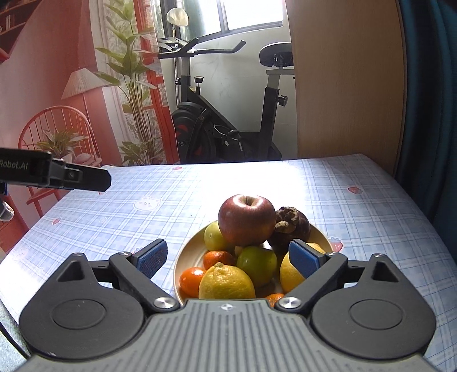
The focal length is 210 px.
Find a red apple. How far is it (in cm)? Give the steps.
Pixel: (246, 219)
Edges: (217, 220), (275, 220)
Size in pixels = 275 - 217 = 58 px
True size ≈ 6.8 cm
Distance from the camera = focal length · true size / size in pixels = 210 · 6.8 / 58 = 24.6 cm
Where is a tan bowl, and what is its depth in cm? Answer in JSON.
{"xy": [191, 255], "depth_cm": 29.0}
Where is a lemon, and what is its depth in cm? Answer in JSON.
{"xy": [224, 282], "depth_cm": 18.4}
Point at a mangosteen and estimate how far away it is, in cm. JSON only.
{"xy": [292, 225], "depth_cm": 25.4}
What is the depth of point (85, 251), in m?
0.34
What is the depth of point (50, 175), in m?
0.11
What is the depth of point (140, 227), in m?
0.38
